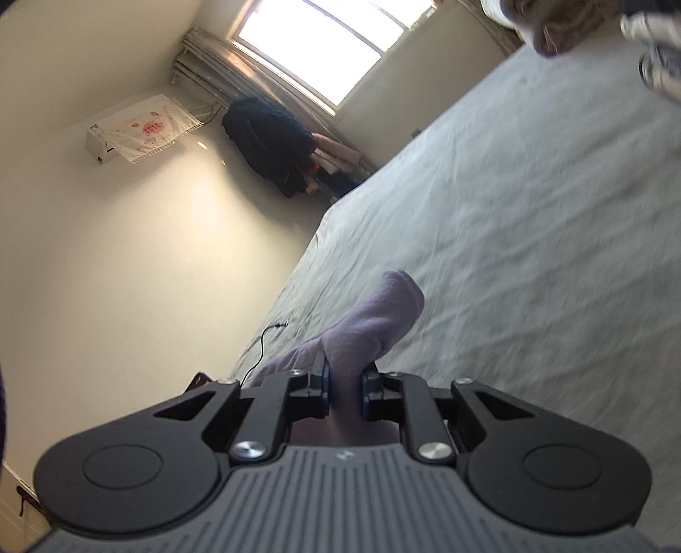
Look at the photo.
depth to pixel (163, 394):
4.7 ft
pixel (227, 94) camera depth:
7.8 ft
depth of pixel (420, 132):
7.5 ft
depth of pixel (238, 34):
7.0 ft
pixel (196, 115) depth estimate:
7.6 ft
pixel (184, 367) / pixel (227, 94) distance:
7.6 ft
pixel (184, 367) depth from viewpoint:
5.2 ft
